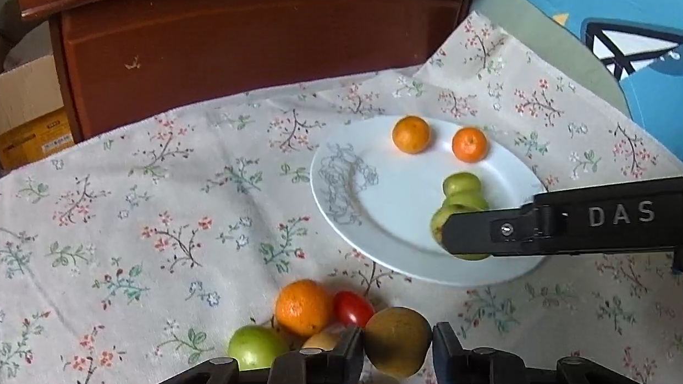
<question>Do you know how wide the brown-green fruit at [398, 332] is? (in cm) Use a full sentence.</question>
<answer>The real width of the brown-green fruit at [398, 332] is roughly 2.5 centimeters.</answer>
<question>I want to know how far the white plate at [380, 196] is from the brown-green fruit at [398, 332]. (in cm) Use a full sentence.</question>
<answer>Taking depth into account, the white plate at [380, 196] and the brown-green fruit at [398, 332] are 18.8 centimeters apart.</answer>
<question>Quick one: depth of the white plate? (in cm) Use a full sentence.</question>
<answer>The white plate sits 32.2 centimeters from the camera.</answer>
